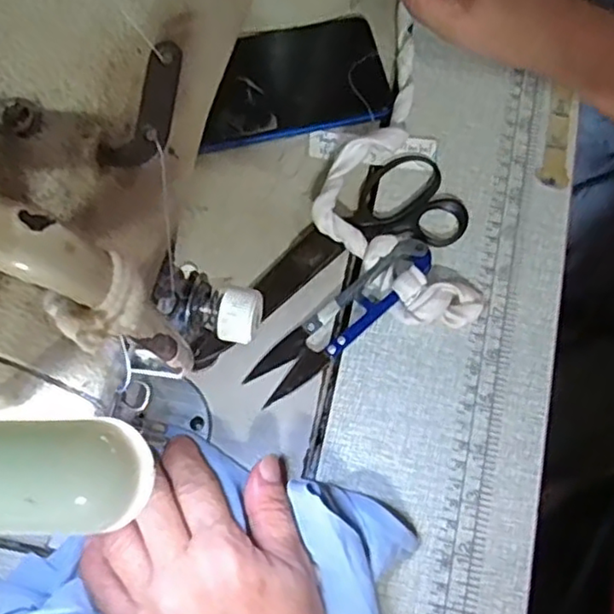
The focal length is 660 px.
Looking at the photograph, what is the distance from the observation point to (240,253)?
0.377m

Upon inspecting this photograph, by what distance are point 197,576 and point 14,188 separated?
0.613 feet

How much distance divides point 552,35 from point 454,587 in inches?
12.18

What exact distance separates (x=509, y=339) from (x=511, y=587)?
12.7cm

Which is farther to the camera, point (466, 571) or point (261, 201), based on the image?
point (261, 201)

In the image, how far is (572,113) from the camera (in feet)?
1.325

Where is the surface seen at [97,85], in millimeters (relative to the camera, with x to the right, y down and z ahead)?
(-49, -52, 159)

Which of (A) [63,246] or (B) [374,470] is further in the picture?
(B) [374,470]

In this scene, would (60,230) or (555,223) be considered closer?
(60,230)

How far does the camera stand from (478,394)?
34.3 centimetres

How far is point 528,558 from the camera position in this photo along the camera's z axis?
31.5 centimetres

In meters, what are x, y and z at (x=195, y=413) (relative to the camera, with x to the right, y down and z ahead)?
(-0.058, 0.056, 0.345)

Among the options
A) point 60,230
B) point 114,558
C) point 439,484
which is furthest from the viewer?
point 439,484

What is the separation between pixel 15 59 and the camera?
0.507 ft

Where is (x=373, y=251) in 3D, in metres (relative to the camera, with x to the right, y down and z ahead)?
(0.037, -0.029, 0.358)

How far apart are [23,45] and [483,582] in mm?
291

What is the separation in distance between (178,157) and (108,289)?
76 mm

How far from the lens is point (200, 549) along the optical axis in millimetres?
277

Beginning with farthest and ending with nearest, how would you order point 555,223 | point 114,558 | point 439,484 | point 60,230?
point 555,223 > point 439,484 > point 114,558 > point 60,230

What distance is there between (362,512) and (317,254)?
5.48 inches

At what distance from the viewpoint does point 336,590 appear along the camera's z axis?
0.294 m

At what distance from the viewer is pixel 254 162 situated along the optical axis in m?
0.395

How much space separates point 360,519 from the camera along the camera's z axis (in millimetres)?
308
